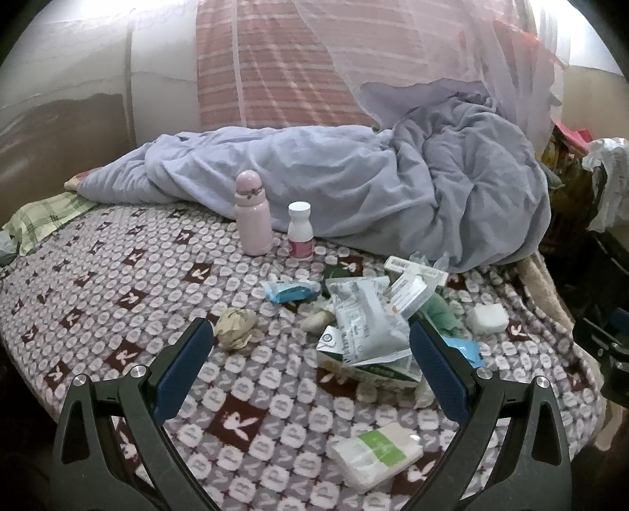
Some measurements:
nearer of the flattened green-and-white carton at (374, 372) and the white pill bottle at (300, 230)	the flattened green-and-white carton
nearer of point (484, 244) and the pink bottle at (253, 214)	point (484, 244)
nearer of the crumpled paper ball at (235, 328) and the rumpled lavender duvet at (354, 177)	the crumpled paper ball
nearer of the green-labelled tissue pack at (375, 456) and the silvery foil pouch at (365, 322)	the green-labelled tissue pack
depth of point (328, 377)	10.2 in
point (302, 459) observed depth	6.8 in
